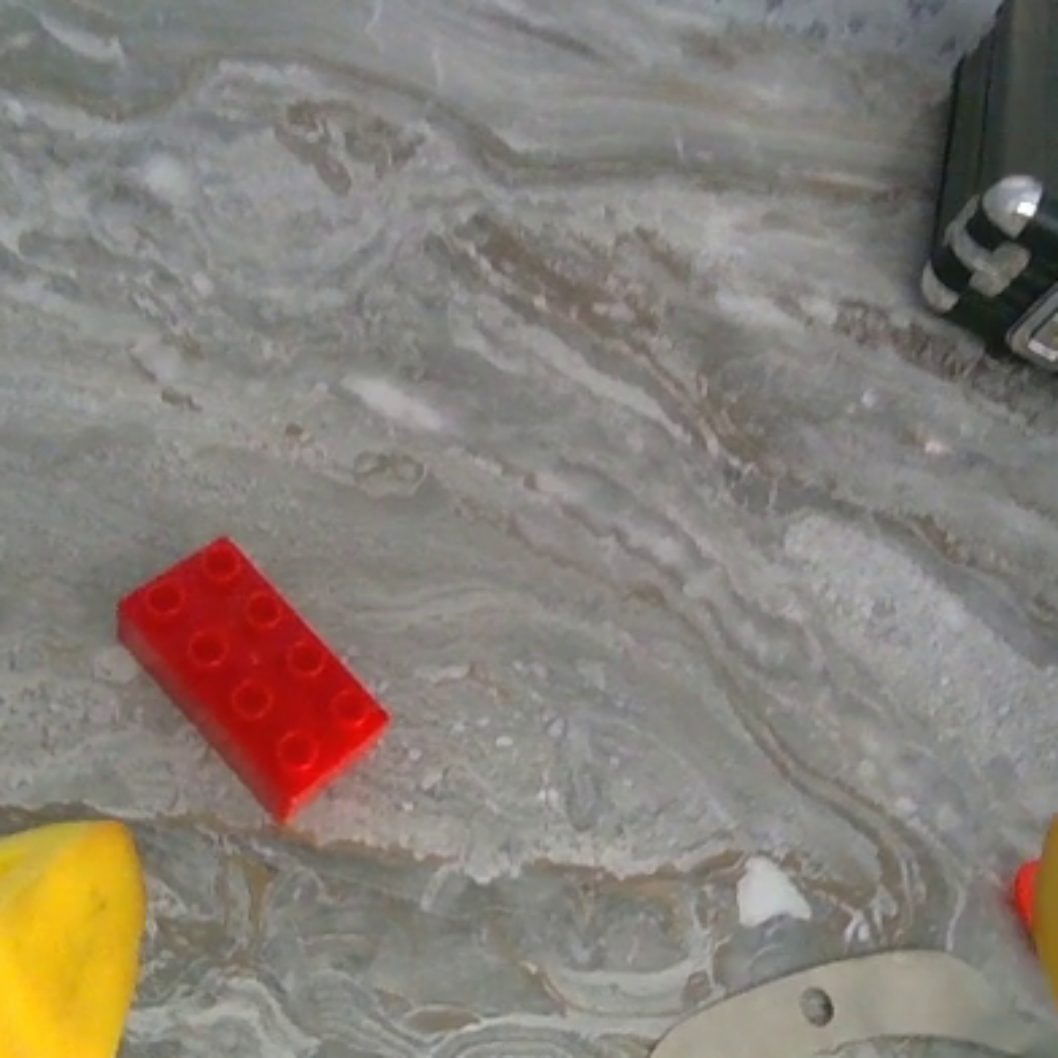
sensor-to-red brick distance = 24.9 cm
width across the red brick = 3.5 cm
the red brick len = 6.3 cm
